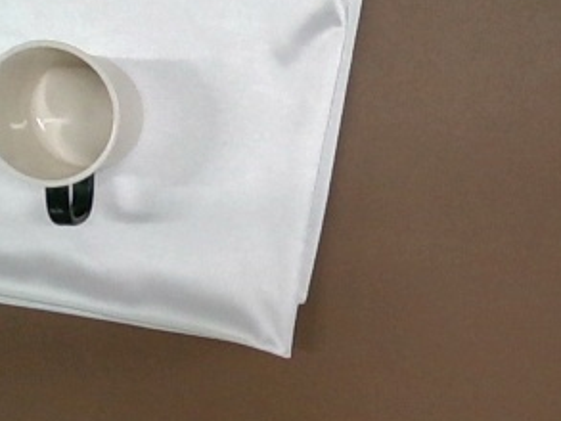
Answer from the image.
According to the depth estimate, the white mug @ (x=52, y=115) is 589 millimetres from the camera.
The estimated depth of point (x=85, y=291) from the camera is 600 millimetres.
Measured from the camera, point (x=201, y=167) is 585 millimetres away.
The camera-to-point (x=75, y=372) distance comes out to 616 millimetres.
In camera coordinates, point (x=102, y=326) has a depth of 610 millimetres.
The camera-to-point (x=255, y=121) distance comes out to 577 millimetres.
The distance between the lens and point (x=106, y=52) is 580 millimetres.
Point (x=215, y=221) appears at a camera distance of 588 millimetres.
